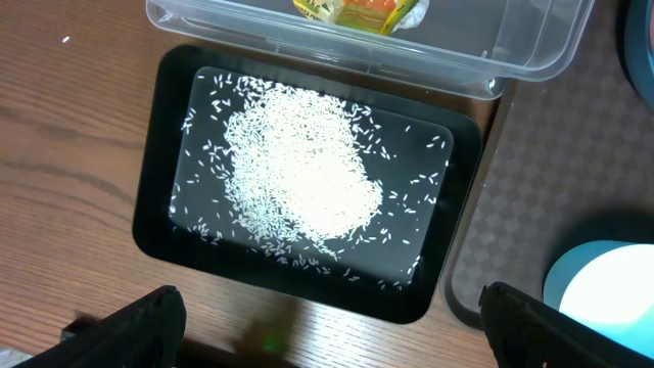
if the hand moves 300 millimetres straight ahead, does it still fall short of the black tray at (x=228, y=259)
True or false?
False.
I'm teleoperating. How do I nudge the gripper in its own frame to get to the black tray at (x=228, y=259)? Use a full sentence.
It's 99 millimetres to the left, 137 millimetres down and 189 millimetres forward.
